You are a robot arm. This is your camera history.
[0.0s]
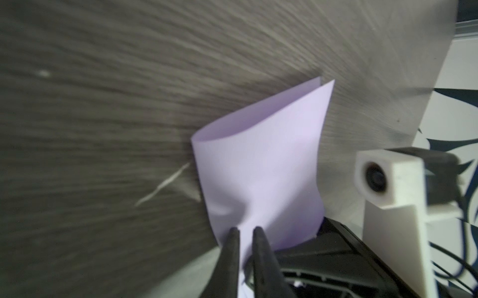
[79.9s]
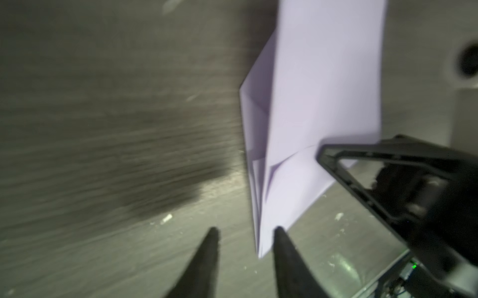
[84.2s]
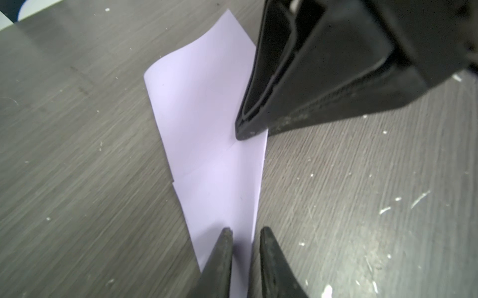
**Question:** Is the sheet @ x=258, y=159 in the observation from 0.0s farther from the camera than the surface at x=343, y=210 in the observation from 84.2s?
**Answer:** Nope

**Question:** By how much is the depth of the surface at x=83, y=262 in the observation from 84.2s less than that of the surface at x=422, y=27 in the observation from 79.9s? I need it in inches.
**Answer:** 2.5

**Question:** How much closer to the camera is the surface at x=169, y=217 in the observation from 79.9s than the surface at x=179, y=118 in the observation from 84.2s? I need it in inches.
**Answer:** 2.1

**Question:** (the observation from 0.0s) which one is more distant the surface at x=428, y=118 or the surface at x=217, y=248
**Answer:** surface at x=428, y=118

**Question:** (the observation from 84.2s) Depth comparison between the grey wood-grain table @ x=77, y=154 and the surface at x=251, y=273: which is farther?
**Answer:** grey wood-grain table @ x=77, y=154

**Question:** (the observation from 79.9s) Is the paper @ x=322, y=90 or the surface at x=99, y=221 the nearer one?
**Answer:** surface at x=99, y=221

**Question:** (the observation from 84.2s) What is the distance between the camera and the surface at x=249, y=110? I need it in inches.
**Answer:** 3.9

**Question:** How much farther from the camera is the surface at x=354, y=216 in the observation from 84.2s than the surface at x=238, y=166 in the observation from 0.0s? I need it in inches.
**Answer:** 1.1

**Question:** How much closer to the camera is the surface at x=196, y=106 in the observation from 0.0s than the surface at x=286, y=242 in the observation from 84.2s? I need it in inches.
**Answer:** 1.6

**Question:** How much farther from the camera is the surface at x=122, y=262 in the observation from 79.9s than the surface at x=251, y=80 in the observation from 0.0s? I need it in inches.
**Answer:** 0.8

